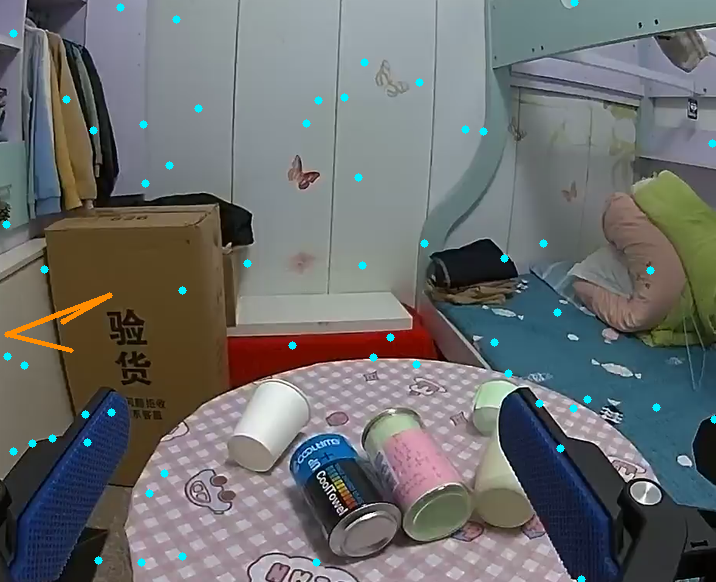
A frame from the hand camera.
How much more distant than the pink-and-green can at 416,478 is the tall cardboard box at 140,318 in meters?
~0.75 metres

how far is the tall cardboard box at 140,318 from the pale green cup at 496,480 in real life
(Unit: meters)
~1.02 metres

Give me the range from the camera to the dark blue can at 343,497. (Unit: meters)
~0.36 metres

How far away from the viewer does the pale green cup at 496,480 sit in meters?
~0.38 metres

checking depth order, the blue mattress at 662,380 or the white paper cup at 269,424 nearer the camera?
the white paper cup

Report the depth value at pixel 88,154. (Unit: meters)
~1.24 metres

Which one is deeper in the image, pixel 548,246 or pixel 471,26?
pixel 548,246

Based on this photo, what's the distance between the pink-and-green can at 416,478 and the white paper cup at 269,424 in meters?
~0.17 metres

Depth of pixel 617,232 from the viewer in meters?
~1.64 metres

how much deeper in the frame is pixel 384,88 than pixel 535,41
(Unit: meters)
~0.34 metres

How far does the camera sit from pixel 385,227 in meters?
~1.94 metres

